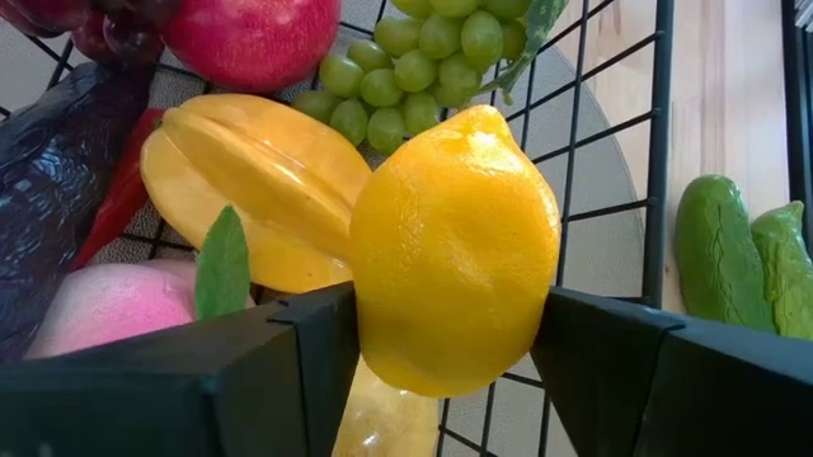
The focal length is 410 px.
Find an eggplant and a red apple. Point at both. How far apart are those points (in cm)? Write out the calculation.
Eggplant: pixel (64, 137), depth ~ 13.4 cm
Red apple: pixel (252, 43), depth ~ 16.0 cm
Gap in the image plane ~ 6.7 cm
Depth gap = 16.0 - 13.4 = 2.6 cm
Straight-line distance = sqrt(gap in the image plane**2 + depth gap**2) = sqrt(6.7**2 + 2.6**2) = 7.2 cm
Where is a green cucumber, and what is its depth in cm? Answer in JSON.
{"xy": [715, 249], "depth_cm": 24.4}
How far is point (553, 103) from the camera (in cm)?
26.9
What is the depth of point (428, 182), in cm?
8.6
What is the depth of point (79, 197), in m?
0.130
